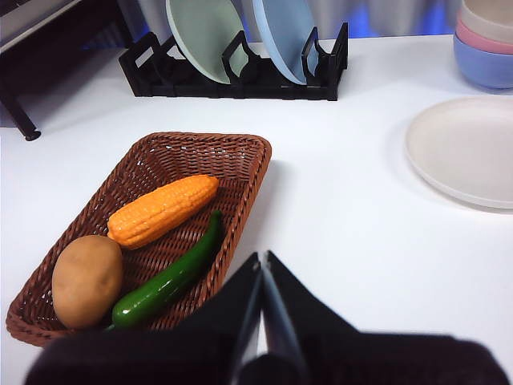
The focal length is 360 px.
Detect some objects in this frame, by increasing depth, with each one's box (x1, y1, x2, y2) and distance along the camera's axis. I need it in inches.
1. brown potato: [52, 235, 123, 329], 13.0 in
2. green cucumber: [107, 210, 223, 330], 13.4 in
3. orange corn cob: [107, 175, 219, 249], 15.5 in
4. white plate: [406, 96, 513, 209], 18.4 in
5. brown wicker basket: [6, 132, 271, 346], 18.4 in
6. pink bowl: [456, 14, 513, 55], 19.7 in
7. blue bowl: [454, 34, 513, 89], 19.8 in
8. light blue plate: [252, 0, 318, 85], 22.8 in
9. light green plate: [166, 0, 248, 84], 24.6 in
10. black dish rack: [119, 22, 348, 101], 27.5 in

